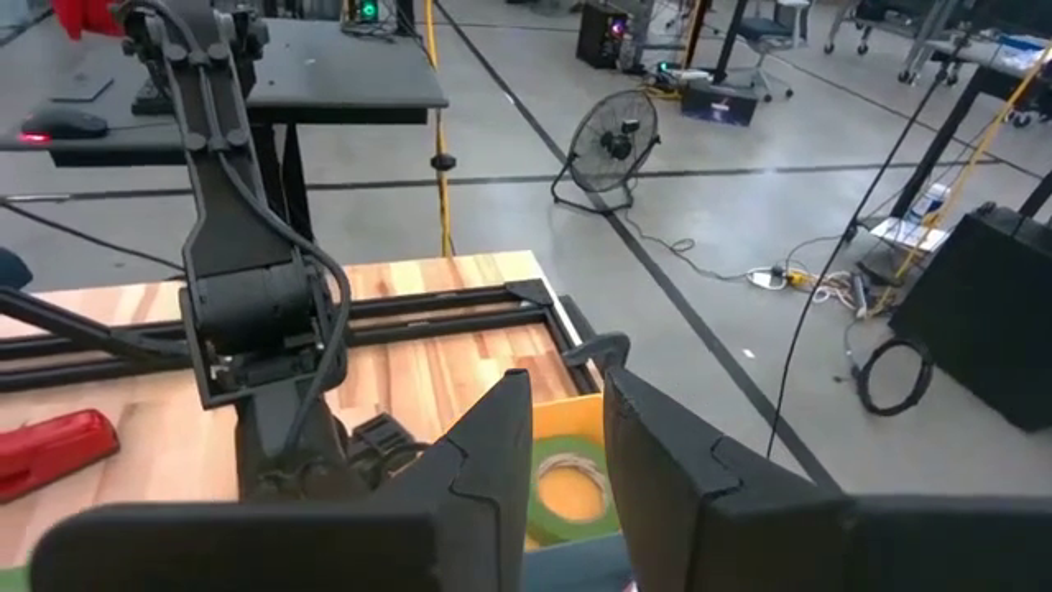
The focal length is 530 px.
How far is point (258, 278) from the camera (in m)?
0.315
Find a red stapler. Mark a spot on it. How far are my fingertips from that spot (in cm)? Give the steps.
Where the fingertips would meet: pixel (573, 390), depth ≈ 10.9 cm
Red stapler: pixel (53, 446), depth ≈ 51.1 cm
Ahead = object depth − fingertip depth = 51.1 − 10.9 = 40.2 cm
Right of the fingertips ≈ -46.3 cm
Down from the fingertips ≈ 12.3 cm
Straight-line distance = √(ahead² + right² + down²) = √(40.2² + (-46.3)² + 12.3²) = 62.5 cm
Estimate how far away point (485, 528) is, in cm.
4.9
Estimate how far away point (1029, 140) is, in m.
4.284
